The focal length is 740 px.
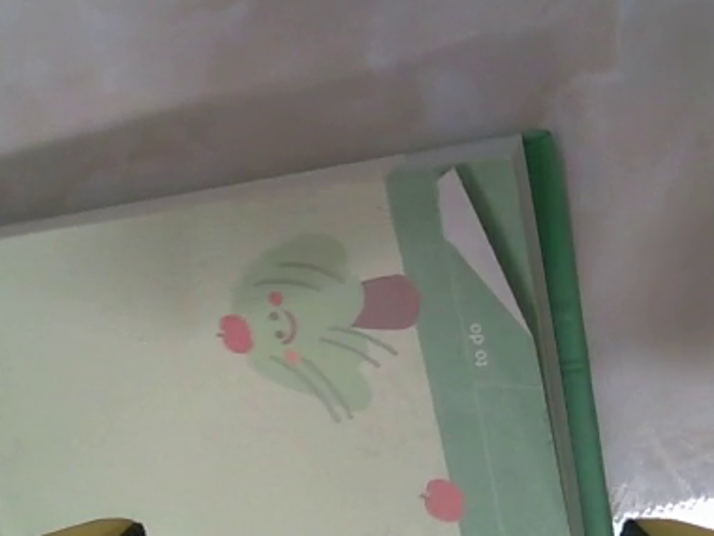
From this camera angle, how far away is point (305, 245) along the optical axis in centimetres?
11.0

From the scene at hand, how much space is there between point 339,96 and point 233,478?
6.7cm

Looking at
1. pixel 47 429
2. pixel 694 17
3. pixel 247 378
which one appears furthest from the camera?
pixel 47 429

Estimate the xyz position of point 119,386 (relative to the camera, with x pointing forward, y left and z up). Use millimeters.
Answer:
(131, 42, -21)

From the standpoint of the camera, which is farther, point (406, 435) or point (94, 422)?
point (94, 422)

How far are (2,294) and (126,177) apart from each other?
0.031m

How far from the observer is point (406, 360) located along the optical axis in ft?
0.359

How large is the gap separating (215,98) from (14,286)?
5.0 cm

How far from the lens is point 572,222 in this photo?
11.1 centimetres

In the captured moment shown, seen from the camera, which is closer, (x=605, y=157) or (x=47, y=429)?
(x=605, y=157)

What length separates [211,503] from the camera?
5.19 inches

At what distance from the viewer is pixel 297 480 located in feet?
0.405

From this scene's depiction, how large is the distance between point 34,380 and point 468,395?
8.2 cm

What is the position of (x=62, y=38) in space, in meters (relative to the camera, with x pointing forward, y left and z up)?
(0.133, 0.052, 0.041)

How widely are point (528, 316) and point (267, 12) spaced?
6.3 centimetres

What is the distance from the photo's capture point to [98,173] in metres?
0.139

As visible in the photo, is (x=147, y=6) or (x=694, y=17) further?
(x=147, y=6)

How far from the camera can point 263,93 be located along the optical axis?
123mm

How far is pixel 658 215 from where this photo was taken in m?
0.107

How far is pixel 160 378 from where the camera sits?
12.7 cm

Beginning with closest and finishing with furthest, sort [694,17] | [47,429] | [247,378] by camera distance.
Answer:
[694,17], [247,378], [47,429]

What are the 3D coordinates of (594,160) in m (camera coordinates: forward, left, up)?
(0.108, -0.035, 0.016)

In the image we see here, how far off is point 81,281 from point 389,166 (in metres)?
0.059
